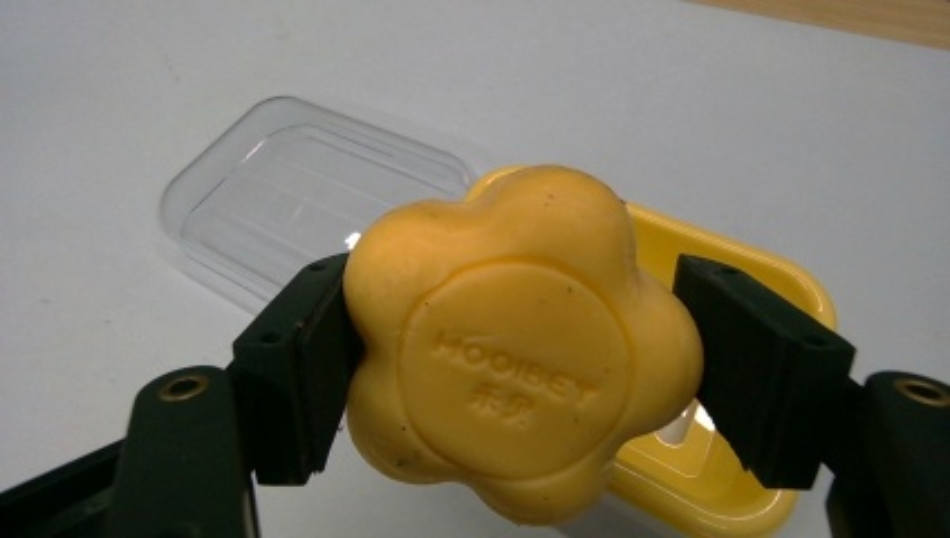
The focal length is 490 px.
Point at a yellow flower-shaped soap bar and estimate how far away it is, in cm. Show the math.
Pixel: (532, 362)
Edge pixels: (418, 204), (592, 499)
Apparent size = √((592 - 418)² + (499 - 204)²) = 342 px
Real size ≈ 5.4 cm
Distance from the camera = focal length × real size / apparent size = 490 × 5.4 / 342 = 7.7 cm
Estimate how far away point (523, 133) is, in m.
0.25
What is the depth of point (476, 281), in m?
0.07
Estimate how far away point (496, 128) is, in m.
0.25
